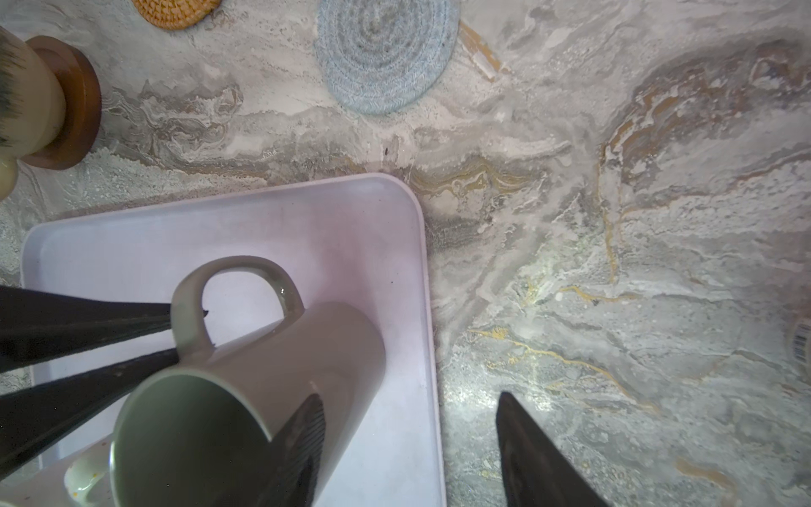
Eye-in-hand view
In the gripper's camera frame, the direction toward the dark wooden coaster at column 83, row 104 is up.
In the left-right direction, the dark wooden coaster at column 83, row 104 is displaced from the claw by 0.284 metres to the left.
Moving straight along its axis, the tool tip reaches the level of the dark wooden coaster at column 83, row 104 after 0.210 metres.
